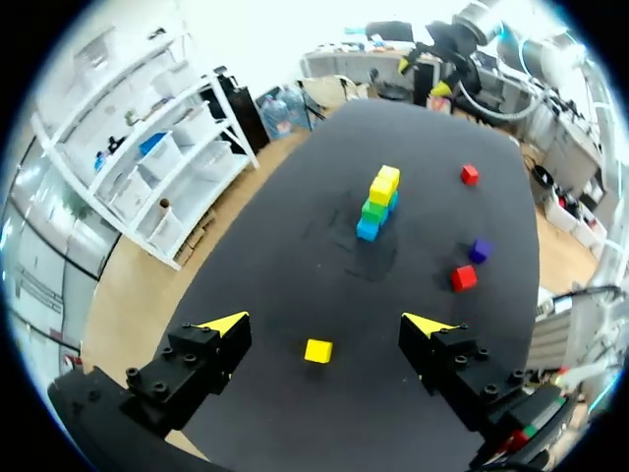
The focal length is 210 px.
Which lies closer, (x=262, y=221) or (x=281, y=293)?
(x=281, y=293)

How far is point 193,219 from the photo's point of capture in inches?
52.01

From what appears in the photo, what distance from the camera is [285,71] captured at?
183.1 centimetres

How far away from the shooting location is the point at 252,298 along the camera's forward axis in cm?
34.5

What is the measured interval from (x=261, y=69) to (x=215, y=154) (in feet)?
3.925

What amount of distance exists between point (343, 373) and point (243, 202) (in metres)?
1.531

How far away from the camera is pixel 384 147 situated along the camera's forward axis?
0.490 m

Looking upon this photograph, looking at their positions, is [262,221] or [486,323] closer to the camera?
[486,323]

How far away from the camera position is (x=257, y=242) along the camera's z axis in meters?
0.404

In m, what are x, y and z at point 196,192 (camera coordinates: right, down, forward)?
(-1.081, -0.407, 1.476)

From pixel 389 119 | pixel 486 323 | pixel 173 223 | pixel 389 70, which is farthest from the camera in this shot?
pixel 389 70

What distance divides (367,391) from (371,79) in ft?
6.737

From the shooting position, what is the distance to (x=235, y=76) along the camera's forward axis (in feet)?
4.651

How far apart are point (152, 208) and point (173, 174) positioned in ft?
1.137

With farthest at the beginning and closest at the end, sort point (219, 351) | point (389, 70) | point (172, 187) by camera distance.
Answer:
1. point (389, 70)
2. point (172, 187)
3. point (219, 351)

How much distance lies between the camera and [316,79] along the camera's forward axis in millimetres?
1209

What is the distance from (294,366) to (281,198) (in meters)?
0.345

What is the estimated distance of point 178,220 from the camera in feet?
4.056

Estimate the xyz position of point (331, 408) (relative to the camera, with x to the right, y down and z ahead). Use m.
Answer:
(0.011, 0.248, 0.231)

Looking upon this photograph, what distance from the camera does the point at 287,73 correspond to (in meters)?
1.872

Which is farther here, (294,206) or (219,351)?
(294,206)

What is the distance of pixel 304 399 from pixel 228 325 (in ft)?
0.840

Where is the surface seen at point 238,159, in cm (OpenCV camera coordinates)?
(-75.0, -70.5, 160.5)
